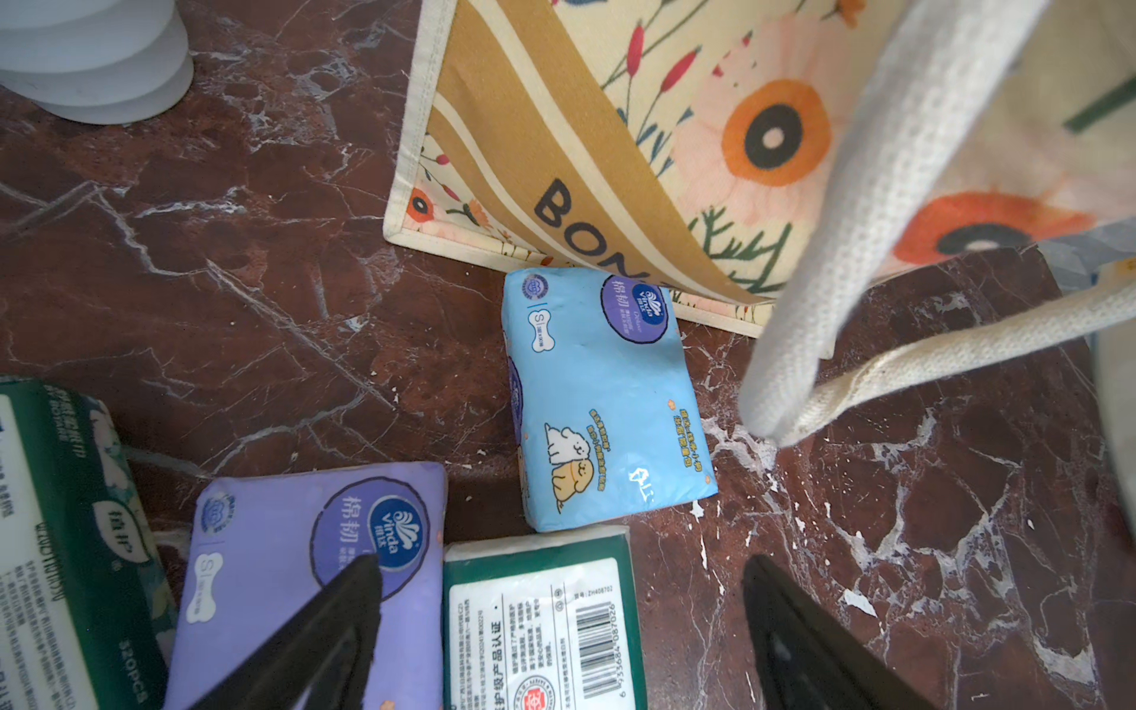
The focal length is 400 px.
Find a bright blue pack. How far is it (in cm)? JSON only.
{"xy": [613, 454], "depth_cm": 20.3}
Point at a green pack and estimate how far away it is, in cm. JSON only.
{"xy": [96, 578], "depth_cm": 15.3}
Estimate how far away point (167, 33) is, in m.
0.237
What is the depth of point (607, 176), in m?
0.146
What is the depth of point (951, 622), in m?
0.290
